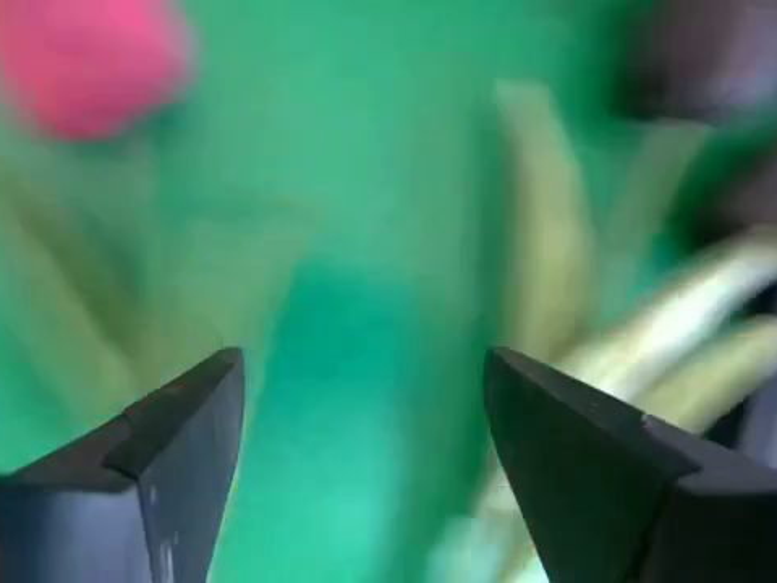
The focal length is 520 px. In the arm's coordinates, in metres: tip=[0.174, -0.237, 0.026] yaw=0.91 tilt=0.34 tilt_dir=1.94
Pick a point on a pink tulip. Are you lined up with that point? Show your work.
Pink tulip: pixel (76, 60)
Where the gripper would land: (336, 354)
Gap right in the picture ≈ -0.058 m
Gap up in the picture ≈ 0.066 m
Picture right, in the arm's axes = (cos(yaw), sin(yaw)) = (cos(0.91), sin(0.91)) = (0.614, 0.790)
Picture up, in the arm's axes = (-sin(yaw), cos(yaw)) = (-0.790, 0.614)
Move = gap right × picture right + gap up × picture up = -0.058 × (0.614, 0.790) + 0.066 × (-0.790, 0.614) = (-0.088, -0.005) m
New position = tip + move = (0.174, -0.237) + (-0.088, -0.005) = (0.086, -0.242) m
Length of the move = √((-0.088)² + (-0.005)²) = 0.088 m
Lined up (within 0.02 m)? 0.088 ≥ 0.02, so no
